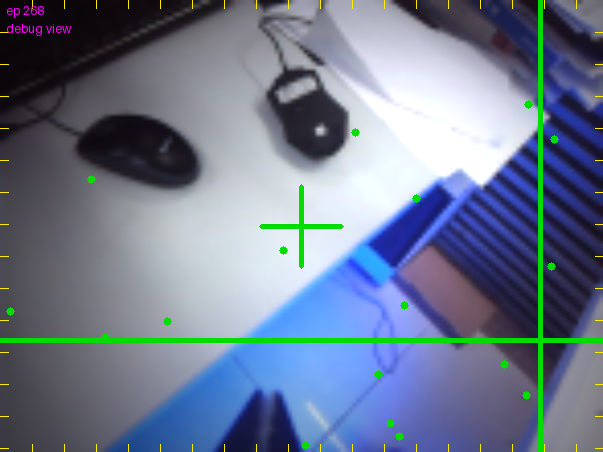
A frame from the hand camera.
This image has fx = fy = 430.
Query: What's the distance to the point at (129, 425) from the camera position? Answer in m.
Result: 0.30 m
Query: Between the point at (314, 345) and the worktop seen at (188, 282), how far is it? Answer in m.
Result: 0.84 m
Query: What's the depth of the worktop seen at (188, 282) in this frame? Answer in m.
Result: 0.36 m
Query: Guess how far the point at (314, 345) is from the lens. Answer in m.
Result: 1.15 m
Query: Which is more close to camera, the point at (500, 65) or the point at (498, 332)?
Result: the point at (500, 65)
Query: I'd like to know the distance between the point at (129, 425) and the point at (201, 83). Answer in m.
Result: 0.36 m
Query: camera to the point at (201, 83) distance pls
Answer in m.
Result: 0.50 m
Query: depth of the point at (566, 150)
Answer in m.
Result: 0.97 m
